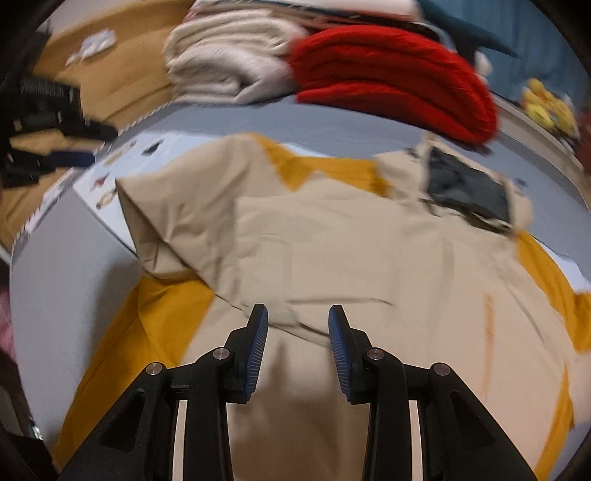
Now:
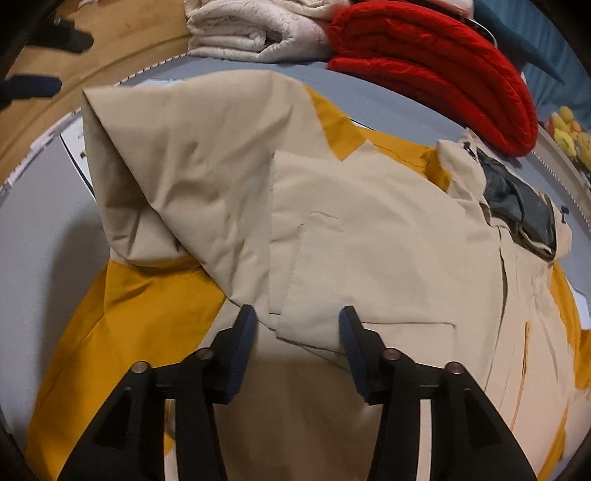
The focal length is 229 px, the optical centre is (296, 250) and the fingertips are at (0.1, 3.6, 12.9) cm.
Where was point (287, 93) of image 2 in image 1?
[244, 151]
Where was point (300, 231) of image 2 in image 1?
[256, 245]
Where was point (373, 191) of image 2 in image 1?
[311, 212]
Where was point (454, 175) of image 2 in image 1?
[391, 181]
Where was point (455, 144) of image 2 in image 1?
[397, 153]
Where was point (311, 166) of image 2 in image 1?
[263, 203]
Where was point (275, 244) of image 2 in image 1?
[241, 258]
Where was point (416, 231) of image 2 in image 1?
[350, 235]
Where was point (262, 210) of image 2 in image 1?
[232, 237]
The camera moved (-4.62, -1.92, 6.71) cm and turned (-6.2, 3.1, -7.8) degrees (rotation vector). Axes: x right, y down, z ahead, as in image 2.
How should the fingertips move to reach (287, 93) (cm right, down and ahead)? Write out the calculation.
In image 1: (244, 151)
Lens distortion: too large to triangulate
Estimated depth ~ 14.5 cm
Right of the camera ~ -0.6 cm
Down from the camera ~ -12.1 cm
From the fingertips = (right, down, depth) - fingertips = (-0.6, -12.1, 14.5) - (0.1, 3.6, 12.9) = (-0.7, -15.7, 1.6) cm
Is that point where the fingertips would close? no
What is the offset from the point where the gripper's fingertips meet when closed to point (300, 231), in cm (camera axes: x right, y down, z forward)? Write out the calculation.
In image 1: (256, 245)
Lens distortion: small
Corrected for the turn = (256, 245) rotated by (6.2, -3.1, 7.8) degrees = (245, 214)
Disparity in x = 245 - 300 = -55 px
Pixels from centre = 245 - 296 = -51 px
Depth = (focal length * move right - pixels from centre * move ahead) / disparity = (229 * (-4.62) - (-51) * 6.71) / (-55) = (-1057.98 - (-342.21)) / (-55) = -715.77 / (-55) = 13.0 cm
Right of the camera = (x - centre x) * depth / focal length = (300 - 296) * 13.0 / 229 = 0.2 cm
Down from the camera = (y - centre y) * depth / focal length = (231 - 250) * 13.0 / 229 = -1.1 cm
From the fingertips = (right, down, depth) - fingertips = (0.2, -1.1, 13.0) - (0.1, 3.6, 12.9) = (0.1, -4.7, 0.1) cm
Is that point where the fingertips would close? no
